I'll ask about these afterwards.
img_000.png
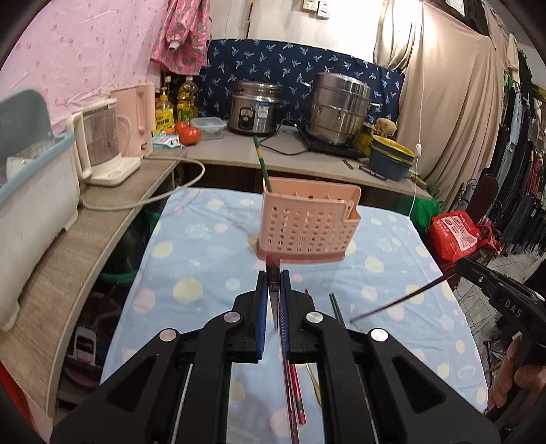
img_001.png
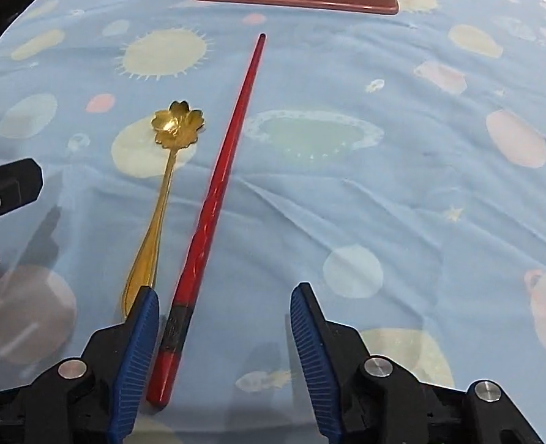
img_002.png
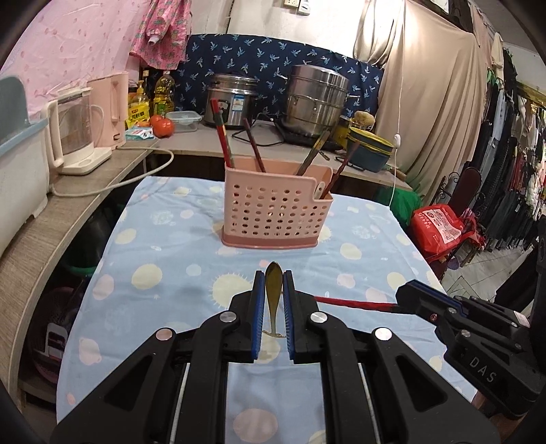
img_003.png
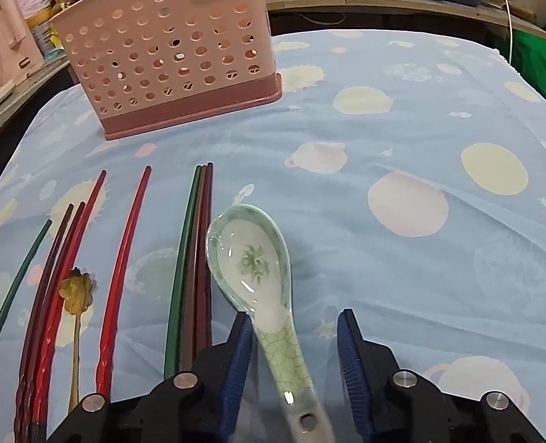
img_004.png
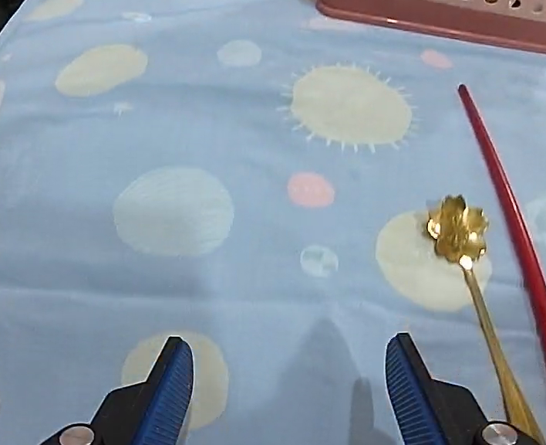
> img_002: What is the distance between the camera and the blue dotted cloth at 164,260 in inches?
12.3 inches
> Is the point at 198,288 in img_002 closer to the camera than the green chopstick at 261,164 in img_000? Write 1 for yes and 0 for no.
1
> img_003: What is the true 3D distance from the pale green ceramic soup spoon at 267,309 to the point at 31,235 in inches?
9.0 inches
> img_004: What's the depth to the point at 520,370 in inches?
5.9 inches
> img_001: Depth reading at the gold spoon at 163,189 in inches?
6.9 inches
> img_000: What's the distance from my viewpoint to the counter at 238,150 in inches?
30.3 inches
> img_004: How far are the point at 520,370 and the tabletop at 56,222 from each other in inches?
7.5 inches
